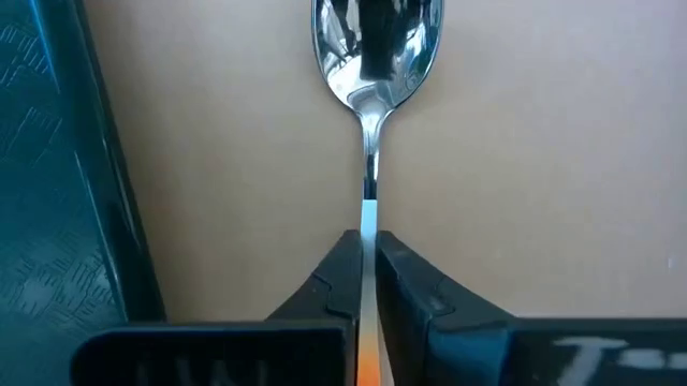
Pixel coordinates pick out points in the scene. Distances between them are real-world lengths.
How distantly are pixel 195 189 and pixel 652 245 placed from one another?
133 mm

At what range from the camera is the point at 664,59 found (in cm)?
9.4

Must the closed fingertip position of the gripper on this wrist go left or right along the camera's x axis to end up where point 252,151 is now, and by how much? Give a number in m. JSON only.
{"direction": "left", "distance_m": 0.034}

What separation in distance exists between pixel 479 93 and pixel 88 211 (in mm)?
108

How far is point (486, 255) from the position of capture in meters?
0.10

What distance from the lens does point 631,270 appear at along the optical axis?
4.05 inches

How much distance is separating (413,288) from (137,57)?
8.7 centimetres

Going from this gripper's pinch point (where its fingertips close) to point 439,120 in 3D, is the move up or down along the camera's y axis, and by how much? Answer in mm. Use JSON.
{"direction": "up", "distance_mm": 38}

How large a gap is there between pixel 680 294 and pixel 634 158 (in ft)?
0.15

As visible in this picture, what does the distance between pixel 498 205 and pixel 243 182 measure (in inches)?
2.79

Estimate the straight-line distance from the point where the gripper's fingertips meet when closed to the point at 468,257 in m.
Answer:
0.03

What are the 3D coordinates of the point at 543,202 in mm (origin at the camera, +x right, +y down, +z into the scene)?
(57, 2, 98)

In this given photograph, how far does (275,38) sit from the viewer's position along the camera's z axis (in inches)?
3.47

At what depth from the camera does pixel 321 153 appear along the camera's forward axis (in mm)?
94

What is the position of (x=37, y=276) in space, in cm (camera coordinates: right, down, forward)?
(-8.2, 2.2, 9.2)

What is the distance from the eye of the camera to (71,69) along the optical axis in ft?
0.28

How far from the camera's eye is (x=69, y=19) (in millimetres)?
84

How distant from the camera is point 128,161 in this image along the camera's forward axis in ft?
0.30

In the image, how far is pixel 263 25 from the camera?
87mm

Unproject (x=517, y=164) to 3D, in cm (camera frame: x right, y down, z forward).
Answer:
(4.9, -0.8, 9.6)

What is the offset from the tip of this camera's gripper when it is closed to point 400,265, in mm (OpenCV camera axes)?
(3, -2, -30)

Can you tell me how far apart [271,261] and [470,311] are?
5.6 centimetres
